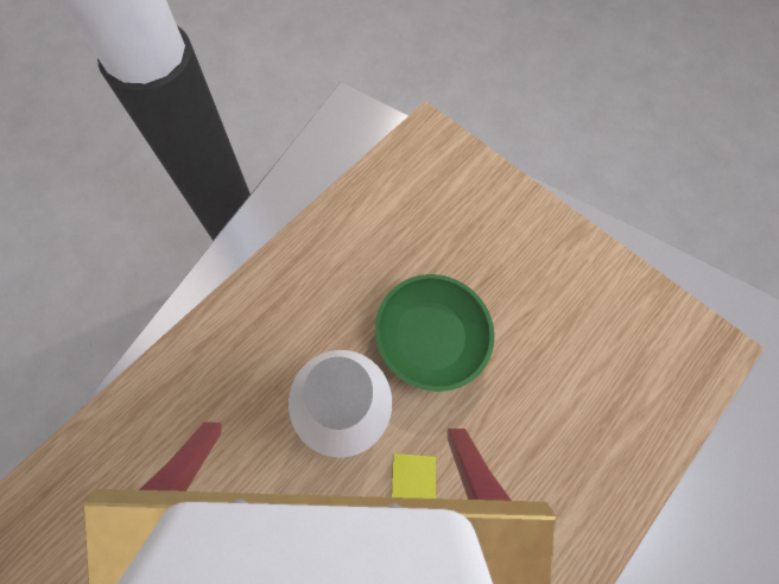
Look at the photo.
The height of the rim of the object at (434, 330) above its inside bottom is 0.017 m.
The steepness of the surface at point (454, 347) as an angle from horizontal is 0°.
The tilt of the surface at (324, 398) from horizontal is 0°.
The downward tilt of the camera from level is 71°.
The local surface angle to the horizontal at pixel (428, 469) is 0°.
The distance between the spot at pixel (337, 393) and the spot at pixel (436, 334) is 0.180 m.
